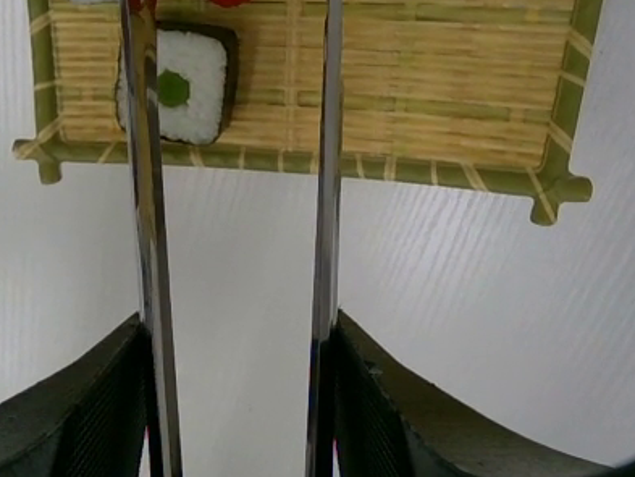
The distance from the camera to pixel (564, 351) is 29.7 cm.
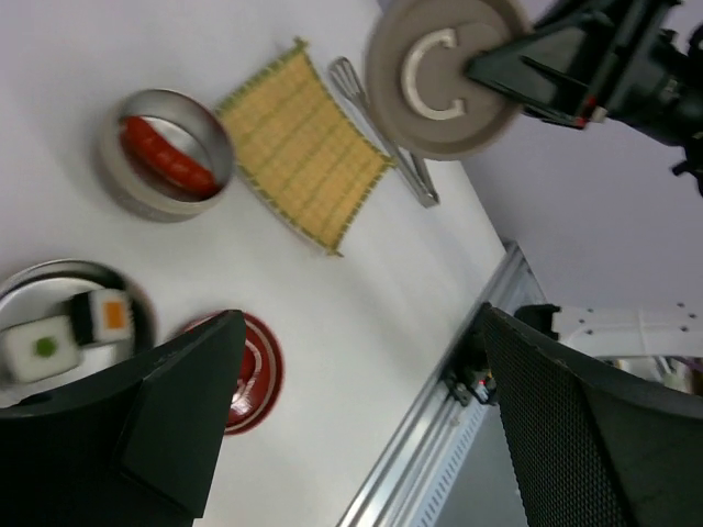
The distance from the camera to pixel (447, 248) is 73.6 cm.
